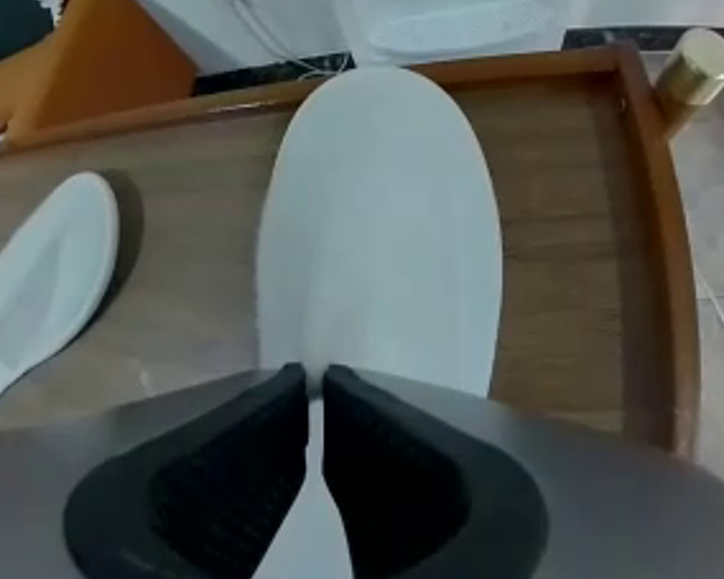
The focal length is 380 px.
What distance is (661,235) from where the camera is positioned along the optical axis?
0.14 m

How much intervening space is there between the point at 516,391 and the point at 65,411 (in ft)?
0.89

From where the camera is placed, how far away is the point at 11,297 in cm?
20.9

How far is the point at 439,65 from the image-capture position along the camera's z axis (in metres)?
0.16

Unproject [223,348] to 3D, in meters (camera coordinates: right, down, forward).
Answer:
(-0.071, 0.033, 0.198)

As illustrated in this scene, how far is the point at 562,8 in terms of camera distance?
0.37 meters

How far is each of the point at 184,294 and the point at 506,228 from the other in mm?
169

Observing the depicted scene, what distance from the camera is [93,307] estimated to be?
0.21 meters

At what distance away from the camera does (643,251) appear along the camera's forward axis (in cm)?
14.7

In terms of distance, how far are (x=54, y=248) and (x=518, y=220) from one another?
0.27 metres

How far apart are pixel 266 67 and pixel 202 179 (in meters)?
0.85

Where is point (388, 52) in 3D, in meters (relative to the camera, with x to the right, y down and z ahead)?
(0.041, -0.300, 0.432)

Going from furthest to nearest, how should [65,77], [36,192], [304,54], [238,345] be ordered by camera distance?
[304,54] → [65,77] → [36,192] → [238,345]

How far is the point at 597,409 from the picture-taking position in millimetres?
150

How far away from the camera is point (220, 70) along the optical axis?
88.0 cm

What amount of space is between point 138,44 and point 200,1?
17.7cm

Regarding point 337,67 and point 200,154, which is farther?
point 337,67

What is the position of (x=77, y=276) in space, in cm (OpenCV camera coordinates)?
(-17.9, 0.1, 21.1)

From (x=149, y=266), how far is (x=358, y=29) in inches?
15.37

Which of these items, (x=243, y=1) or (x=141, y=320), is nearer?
(x=141, y=320)

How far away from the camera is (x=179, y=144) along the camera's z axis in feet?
0.69

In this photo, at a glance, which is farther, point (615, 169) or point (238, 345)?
point (238, 345)

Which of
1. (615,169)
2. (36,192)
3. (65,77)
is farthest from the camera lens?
(65,77)
